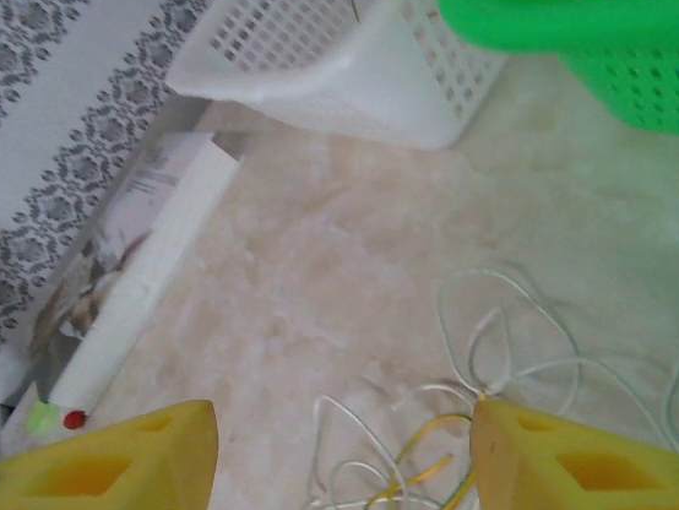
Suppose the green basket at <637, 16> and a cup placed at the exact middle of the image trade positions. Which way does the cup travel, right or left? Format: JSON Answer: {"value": "right"}
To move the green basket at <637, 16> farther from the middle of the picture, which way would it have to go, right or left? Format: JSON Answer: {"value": "right"}
